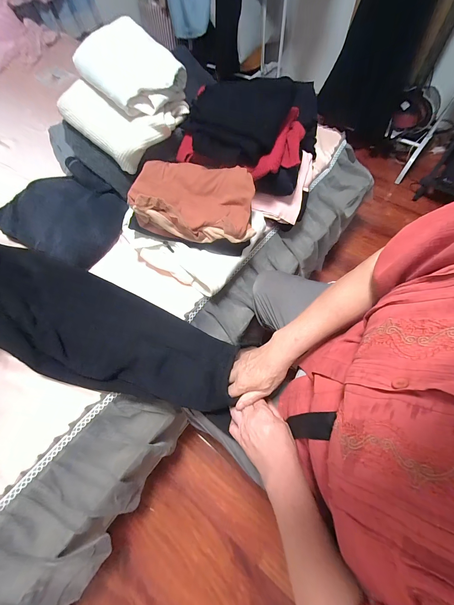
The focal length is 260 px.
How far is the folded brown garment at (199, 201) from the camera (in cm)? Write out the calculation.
Edges: (127, 198), (251, 207)
Actual span ≈ 29.9 cm
Apparent span = √((251 − 127)² + (207 − 198)²) = 124 px
Depth = focal length × actual span / apparent span = 260 × 29.9 / 124 = 62.7 cm
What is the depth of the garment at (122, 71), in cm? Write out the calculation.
Edges: (96, 29), (180, 100)
Actual span ≈ 28.2 cm
Apparent span = √((180 − 96)² + (100 − 29)²) = 110 px
Depth = focal length × actual span / apparent span = 260 × 28.2 / 110 = 66.7 cm
